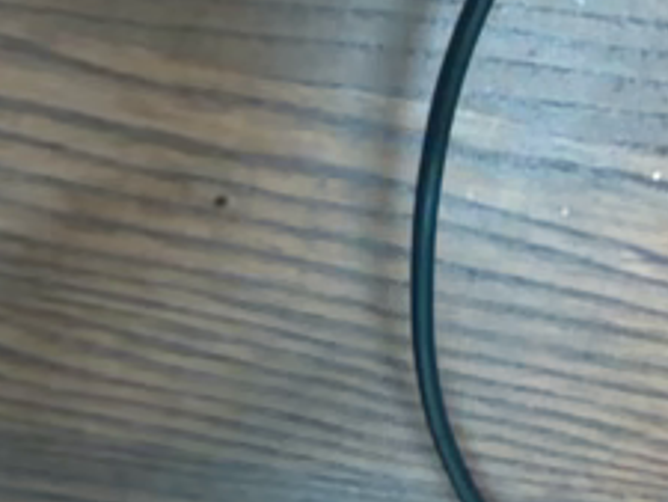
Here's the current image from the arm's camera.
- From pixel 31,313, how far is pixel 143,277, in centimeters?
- 2.1 centimeters
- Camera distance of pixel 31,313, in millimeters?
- Estimated at 182 millimeters.
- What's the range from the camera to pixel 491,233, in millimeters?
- It's 183 millimeters away.
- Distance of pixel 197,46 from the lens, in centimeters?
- The depth is 17.6 centimeters.
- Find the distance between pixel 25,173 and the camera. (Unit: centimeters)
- Pixel 25,173 sits about 17.8 centimeters away.
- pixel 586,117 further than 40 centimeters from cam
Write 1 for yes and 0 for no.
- 0
